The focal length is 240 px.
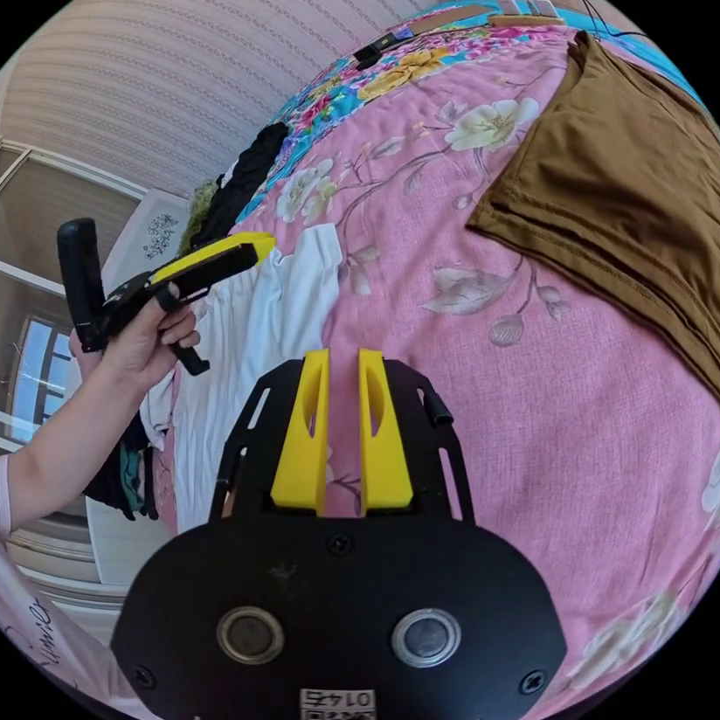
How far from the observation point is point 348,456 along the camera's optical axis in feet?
0.50

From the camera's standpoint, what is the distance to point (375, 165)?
192 millimetres

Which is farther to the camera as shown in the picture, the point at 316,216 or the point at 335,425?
the point at 316,216

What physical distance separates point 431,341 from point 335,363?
0.243ft

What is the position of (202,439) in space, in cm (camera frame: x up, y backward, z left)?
(-12.6, -31.9, 24.1)

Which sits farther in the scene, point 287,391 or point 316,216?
point 316,216

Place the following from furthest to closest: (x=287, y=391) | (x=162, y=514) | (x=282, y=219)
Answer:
(x=162, y=514)
(x=282, y=219)
(x=287, y=391)

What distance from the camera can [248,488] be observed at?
0.191 ft

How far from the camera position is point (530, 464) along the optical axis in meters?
0.09

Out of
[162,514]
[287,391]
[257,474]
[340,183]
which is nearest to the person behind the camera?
[257,474]

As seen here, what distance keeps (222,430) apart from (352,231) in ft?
0.94

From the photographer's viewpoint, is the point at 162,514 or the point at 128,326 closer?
the point at 128,326

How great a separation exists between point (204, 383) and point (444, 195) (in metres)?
0.43

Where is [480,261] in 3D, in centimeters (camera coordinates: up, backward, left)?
(5.6, -12.6, -7.0)

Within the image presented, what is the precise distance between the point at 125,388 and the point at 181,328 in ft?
0.26

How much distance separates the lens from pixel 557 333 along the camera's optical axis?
94mm

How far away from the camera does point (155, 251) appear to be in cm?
102.2

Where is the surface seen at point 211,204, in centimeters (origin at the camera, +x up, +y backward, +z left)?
(62.2, -74.2, 58.6)

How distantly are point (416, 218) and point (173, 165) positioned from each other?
1774 mm

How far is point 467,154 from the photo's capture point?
13.3 centimetres

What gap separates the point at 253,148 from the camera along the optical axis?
1.695 feet

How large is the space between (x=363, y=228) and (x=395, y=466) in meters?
0.18

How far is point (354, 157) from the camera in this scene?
0.710 ft
